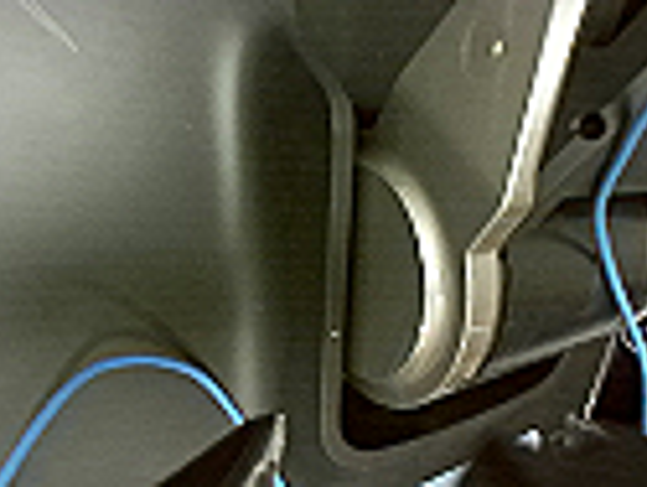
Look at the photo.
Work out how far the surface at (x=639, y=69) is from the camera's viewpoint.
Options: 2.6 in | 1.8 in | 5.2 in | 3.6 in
5.2 in

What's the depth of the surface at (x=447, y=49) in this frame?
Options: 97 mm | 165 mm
165 mm

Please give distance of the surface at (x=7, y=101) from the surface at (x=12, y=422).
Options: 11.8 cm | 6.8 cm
11.8 cm

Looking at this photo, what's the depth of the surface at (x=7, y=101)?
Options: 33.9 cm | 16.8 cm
16.8 cm

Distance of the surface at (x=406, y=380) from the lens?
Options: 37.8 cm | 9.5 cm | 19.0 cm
19.0 cm

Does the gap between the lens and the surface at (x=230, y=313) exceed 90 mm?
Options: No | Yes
Yes

